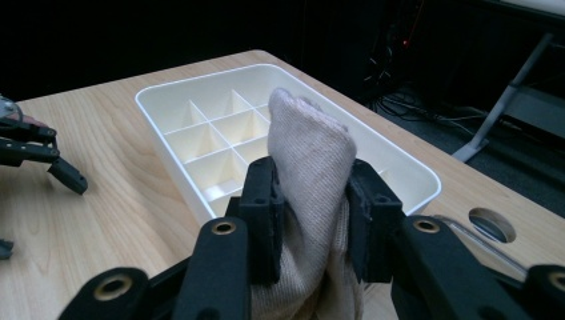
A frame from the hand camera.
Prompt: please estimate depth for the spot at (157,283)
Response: 0.061 m or so.

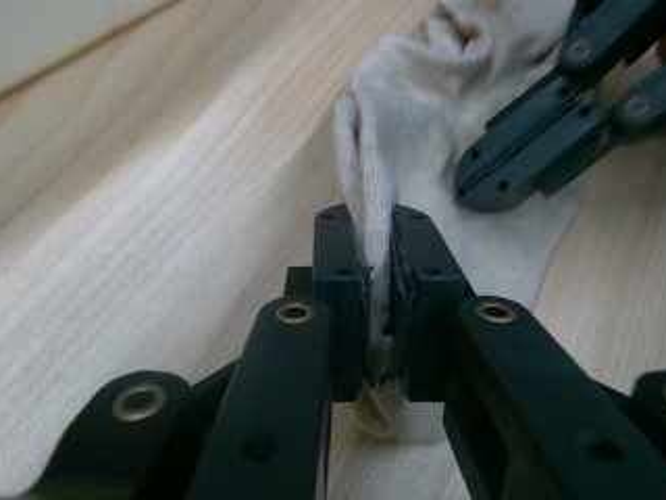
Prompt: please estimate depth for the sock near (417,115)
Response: 0.143 m or so.

